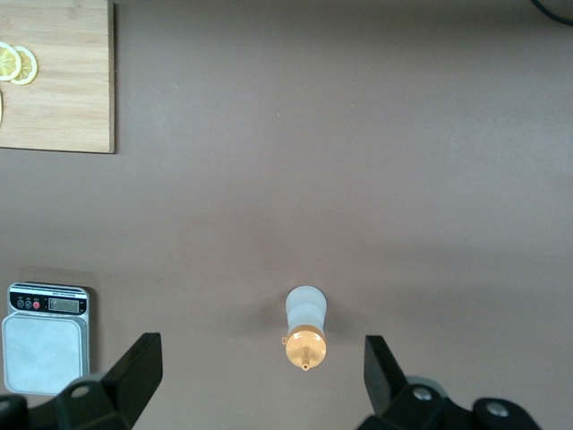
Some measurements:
### Going by depth from the camera, is the surface at 407,405 the nearer one relative to the surface at 29,200? True or false?
True

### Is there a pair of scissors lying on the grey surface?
No, there is not.

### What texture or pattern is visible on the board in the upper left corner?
The board displays a light wood grain pattern.

### If I drew a straight line from the surface at 258,291 to the surface at 103,296, how long would it be?
I get 28.4 cm.

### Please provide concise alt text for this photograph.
A robot gripper is positioned over a grey surface holding a small bottle with an orange cap, a digital scale, and a wooden board with citrus slices.

### Between the surface at 103,296 and the bottle @ 305,334, what's closest to the camera?
The bottle @ 305,334, I think.

